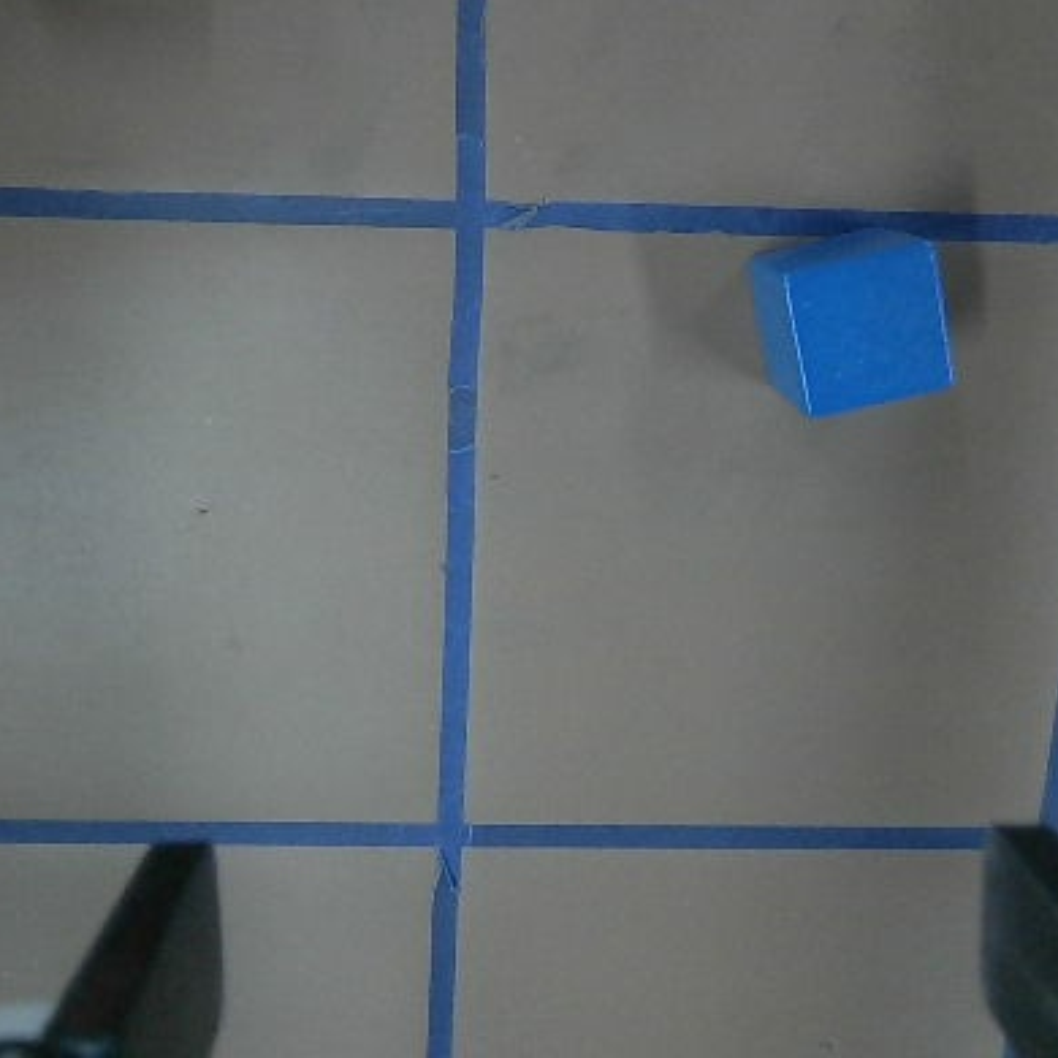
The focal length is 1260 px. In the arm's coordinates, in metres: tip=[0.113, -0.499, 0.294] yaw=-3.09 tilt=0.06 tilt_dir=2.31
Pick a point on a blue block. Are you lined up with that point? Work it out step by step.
Blue block: at (853, 305)
Where the gripper would land: (503, 439)
Gap right in the image: about 0.109 m
Gap up in the image: about 0.050 m
Image right, in the arm's axes = (cos(yaw), sin(yaw)) = (cos(-3.09), sin(-3.09)) = (-0.999, -0.052)
Image up, in the arm's axes = (-sin(yaw), cos(yaw)) = (0.052, -0.999)
Move = gap right * image right + gap up * image up = 0.109 * (-0.999, -0.052) + 0.050 * (0.052, -0.999) = (-0.106, -0.056) m
New position = tip + move = (0.113, -0.499) + (-0.106, -0.056) = (0.007, -0.555) m
Length of the move = sqrt((-0.106)^2 + (-0.056)^2) = 0.120 m
Lined up (within 0.02 m)? 0.120 >= 0.02, so no
